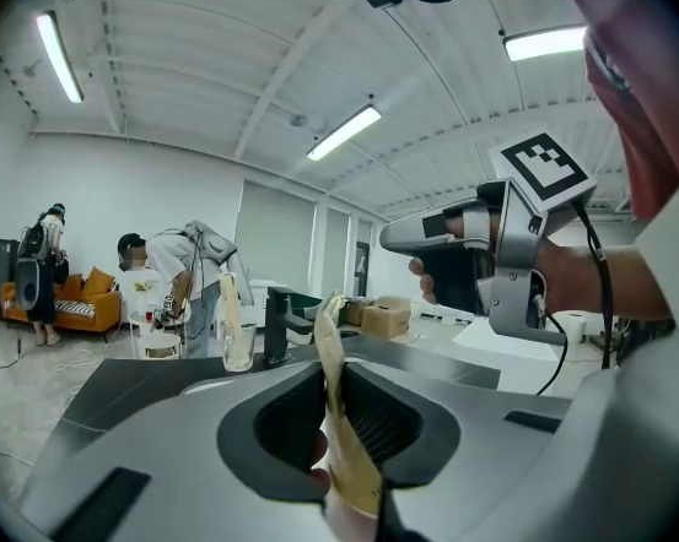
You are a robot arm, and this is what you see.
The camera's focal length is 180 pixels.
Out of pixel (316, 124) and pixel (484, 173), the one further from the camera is pixel (484, 173).
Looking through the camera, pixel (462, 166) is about 2.42 metres away.
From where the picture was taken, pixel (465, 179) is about 2.76 metres away.
